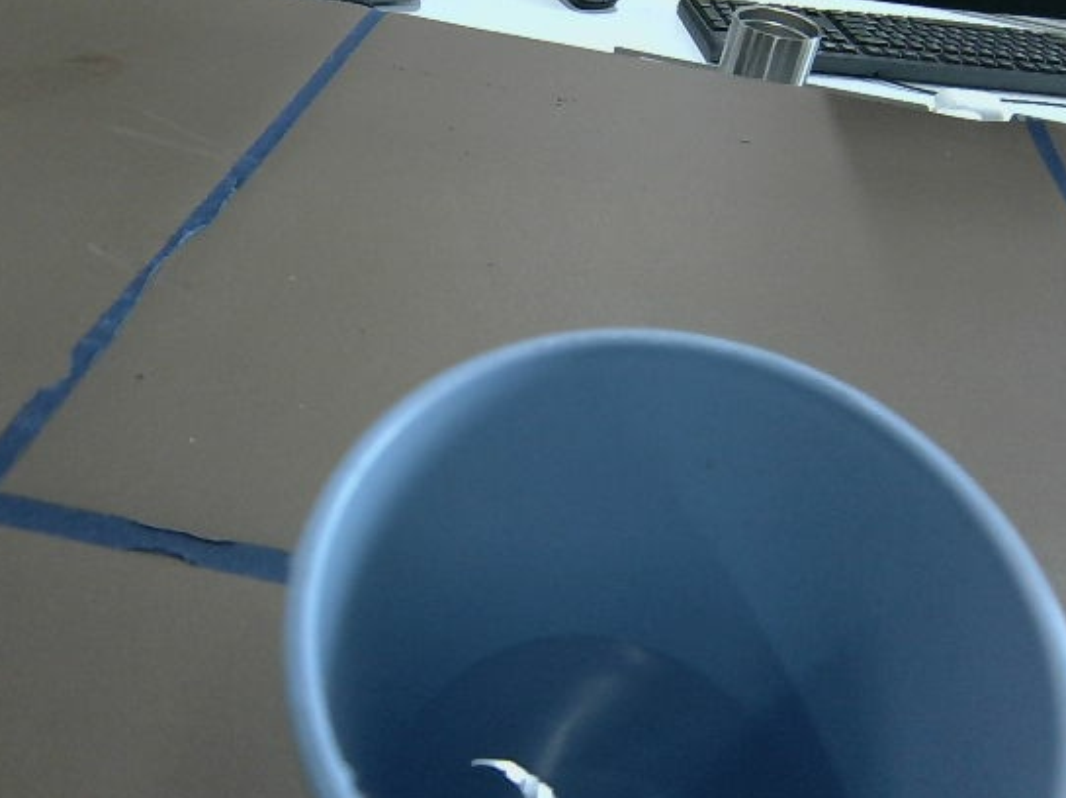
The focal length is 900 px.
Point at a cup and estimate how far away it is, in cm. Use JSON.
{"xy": [773, 42], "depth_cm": 56.3}
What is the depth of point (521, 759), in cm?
19.3
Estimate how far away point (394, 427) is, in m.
0.158
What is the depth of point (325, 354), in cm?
30.6
